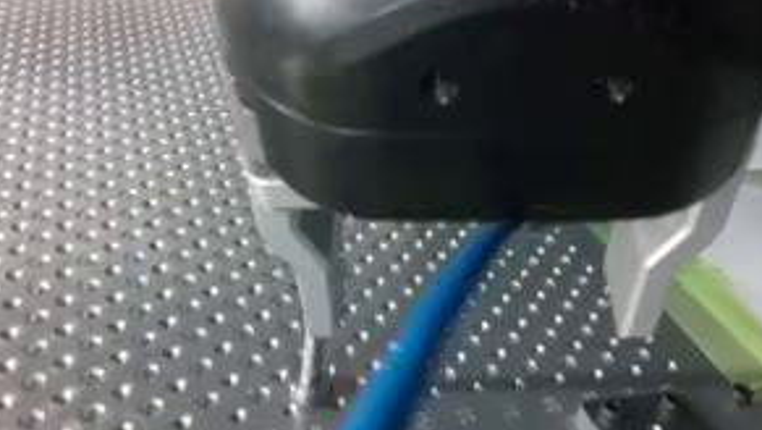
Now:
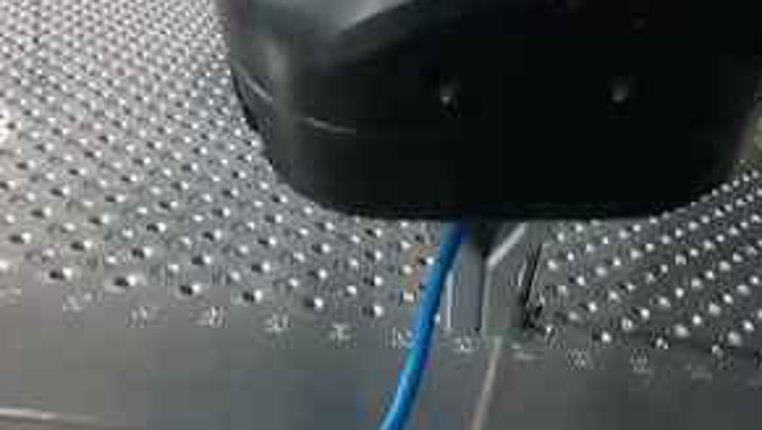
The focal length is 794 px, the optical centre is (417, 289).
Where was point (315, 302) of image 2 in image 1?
[125, 427]
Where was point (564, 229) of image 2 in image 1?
[342, 275]
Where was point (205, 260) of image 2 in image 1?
[5, 401]
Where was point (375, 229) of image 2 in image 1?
[168, 318]
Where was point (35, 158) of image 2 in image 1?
out of view
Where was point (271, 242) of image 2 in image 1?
[67, 360]
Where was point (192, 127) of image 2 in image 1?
out of view
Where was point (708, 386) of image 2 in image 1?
out of view
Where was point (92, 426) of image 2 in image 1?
out of view
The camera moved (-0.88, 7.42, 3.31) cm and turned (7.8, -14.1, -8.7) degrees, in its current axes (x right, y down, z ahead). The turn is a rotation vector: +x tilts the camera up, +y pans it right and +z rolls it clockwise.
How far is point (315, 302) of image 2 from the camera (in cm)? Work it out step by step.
In image 1: (125, 427)
Lens distortion: small
With the camera's turn undone = (125, 427) rotated by (-7.8, 14.1, 8.7) degrees = (302, 499)
Shift in y = 499 - 302 = 197 px
Pixels from centre = 499 - 289 = 210 px
Depth = (focal length * move down - pixels from centre * move ahead) / shift = (794 * 7.42 - 210 * 3.31) / 197 = (5891.48 - 695.1) / 197 = 5196.38 / 197 = 26.4 cm
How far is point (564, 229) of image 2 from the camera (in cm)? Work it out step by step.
In image 1: (342, 275)
Lens distortion: small
With the camera's turn undone = (342, 275) rotated by (-7.8, 14.1, 8.7) degrees = (533, 388)
Shift in y = 388 - 229 = 159 px
Pixels from centre = 388 - 289 = 99 px
Depth = (focal length * move down - pixels from centre * move ahead) / shift = (794 * 7.42 - 99 * 3.31) / 159 = (5891.48 - 327.69) / 159 = 5563.79 / 159 = 35.0 cm
